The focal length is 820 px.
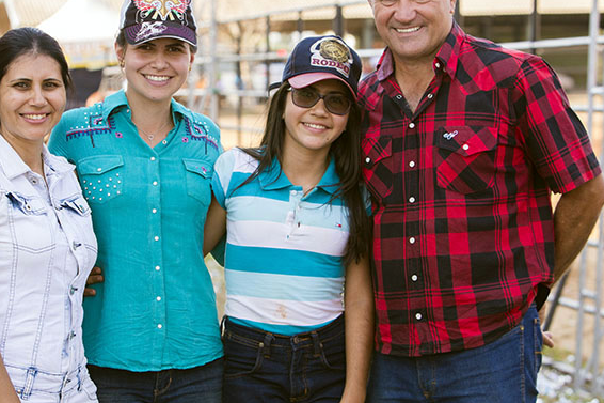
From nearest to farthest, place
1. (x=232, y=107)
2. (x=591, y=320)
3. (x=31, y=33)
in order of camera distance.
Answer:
(x=31, y=33) → (x=591, y=320) → (x=232, y=107)

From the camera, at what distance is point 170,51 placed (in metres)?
2.45

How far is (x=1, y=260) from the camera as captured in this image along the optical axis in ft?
6.53

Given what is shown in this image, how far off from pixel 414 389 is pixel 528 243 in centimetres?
53

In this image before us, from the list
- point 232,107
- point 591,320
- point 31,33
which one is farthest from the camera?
point 232,107

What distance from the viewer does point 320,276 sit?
241 centimetres

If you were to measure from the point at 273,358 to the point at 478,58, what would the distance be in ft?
3.41

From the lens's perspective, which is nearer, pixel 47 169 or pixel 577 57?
pixel 47 169

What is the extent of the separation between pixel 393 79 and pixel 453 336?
77 cm

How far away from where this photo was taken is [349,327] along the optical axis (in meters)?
2.43

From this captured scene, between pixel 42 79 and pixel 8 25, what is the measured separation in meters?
36.6

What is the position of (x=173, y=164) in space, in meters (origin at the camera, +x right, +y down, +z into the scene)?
(-0.39, -0.11, 2.46)

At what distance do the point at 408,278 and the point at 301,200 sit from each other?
38 centimetres

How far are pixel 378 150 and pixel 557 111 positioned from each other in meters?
0.50

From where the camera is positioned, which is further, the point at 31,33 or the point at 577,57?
the point at 577,57

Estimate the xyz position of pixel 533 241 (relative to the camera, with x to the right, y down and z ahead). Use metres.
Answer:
(0.66, 0.11, 2.38)

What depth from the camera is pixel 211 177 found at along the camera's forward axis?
2.52m

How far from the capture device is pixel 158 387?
7.84 ft

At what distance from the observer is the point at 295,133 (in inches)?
95.5

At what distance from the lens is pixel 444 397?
2.36 meters

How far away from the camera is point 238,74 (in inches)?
464

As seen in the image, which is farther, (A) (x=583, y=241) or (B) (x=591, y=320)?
(B) (x=591, y=320)

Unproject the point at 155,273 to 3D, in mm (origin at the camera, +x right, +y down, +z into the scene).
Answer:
(-434, 212, 2401)
